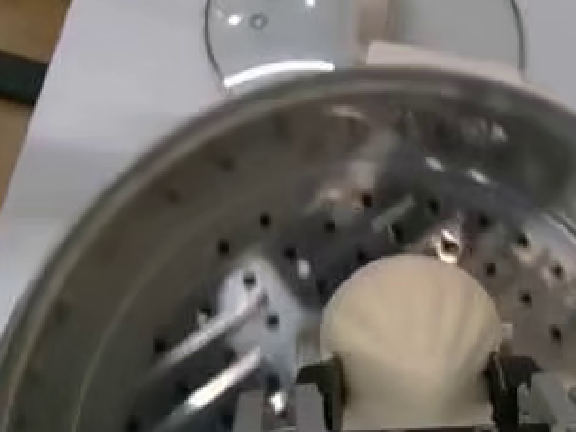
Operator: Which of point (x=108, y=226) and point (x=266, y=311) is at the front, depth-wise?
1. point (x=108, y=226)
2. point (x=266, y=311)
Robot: 1. point (x=108, y=226)
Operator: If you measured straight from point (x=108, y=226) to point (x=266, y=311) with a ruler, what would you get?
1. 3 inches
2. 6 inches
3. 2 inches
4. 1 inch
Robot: 1. 3 inches
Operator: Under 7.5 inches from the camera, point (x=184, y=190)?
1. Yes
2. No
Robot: 2. No
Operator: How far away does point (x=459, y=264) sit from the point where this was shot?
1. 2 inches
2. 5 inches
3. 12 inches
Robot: 3. 12 inches
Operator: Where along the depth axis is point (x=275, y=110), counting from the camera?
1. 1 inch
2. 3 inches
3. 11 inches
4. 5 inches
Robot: 3. 11 inches
